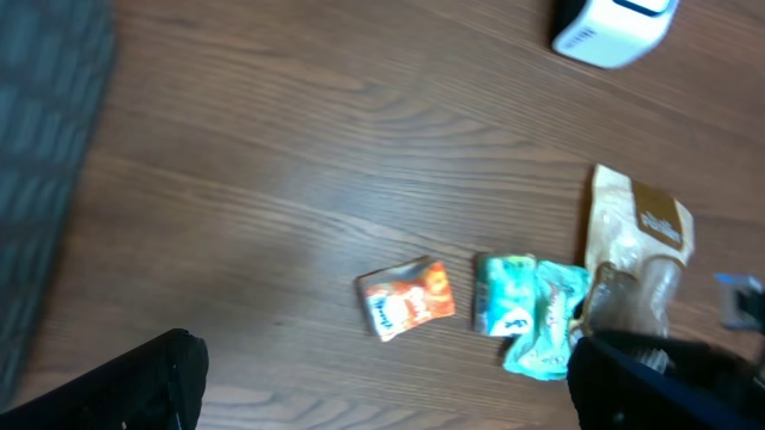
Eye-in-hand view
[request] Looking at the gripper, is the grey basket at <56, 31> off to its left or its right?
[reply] left
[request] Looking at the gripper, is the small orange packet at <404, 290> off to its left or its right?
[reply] right
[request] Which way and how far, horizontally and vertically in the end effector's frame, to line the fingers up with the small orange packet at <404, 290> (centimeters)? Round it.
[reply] 2 cm to the right, 13 cm down
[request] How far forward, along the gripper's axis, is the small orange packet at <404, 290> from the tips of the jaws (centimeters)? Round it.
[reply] 19 cm
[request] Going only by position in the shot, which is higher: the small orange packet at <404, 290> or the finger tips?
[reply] the small orange packet at <404, 290>
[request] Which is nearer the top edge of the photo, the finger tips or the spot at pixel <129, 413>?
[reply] the finger tips
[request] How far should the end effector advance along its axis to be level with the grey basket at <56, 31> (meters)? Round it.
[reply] 0.15 m
